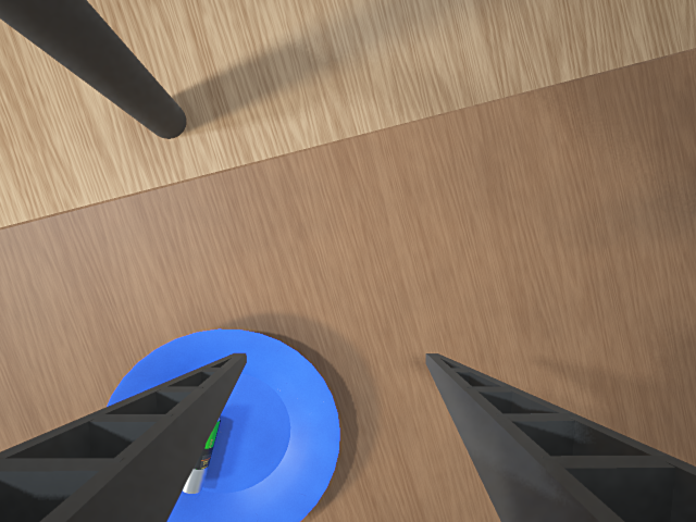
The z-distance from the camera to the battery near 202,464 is 251 millimetres.
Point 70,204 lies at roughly 894 millimetres from the camera.
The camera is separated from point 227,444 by 266 millimetres.
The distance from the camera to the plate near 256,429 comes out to 268 millimetres.
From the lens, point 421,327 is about 286 millimetres away.
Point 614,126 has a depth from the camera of 298 millimetres.
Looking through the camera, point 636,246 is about 308 millimetres away.
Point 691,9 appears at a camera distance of 1098 millimetres.
